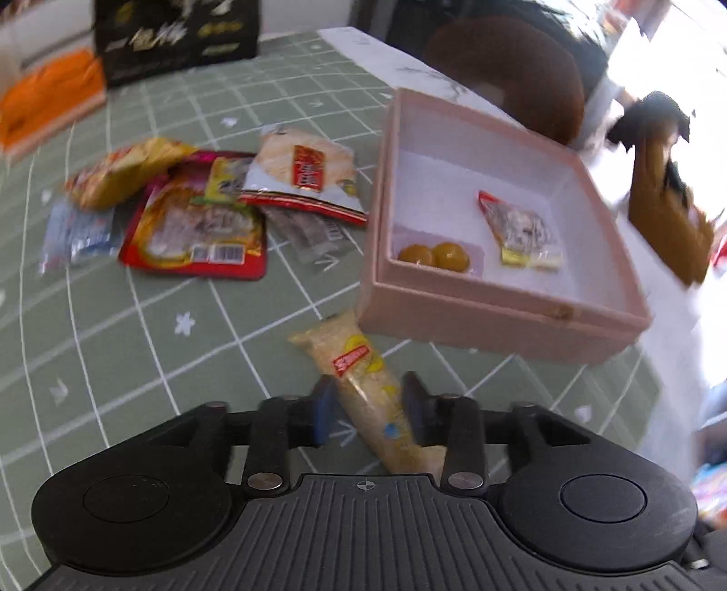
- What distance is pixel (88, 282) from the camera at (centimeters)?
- Pixel (88, 282) sits about 17.5 cm away.
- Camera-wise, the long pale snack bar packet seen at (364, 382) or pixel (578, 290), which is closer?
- The long pale snack bar packet seen at (364, 382) is the nearer one.
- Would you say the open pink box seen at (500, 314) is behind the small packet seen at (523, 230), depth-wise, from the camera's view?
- Nope.
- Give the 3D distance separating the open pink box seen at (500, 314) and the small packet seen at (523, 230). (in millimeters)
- Approximately 130 mm.
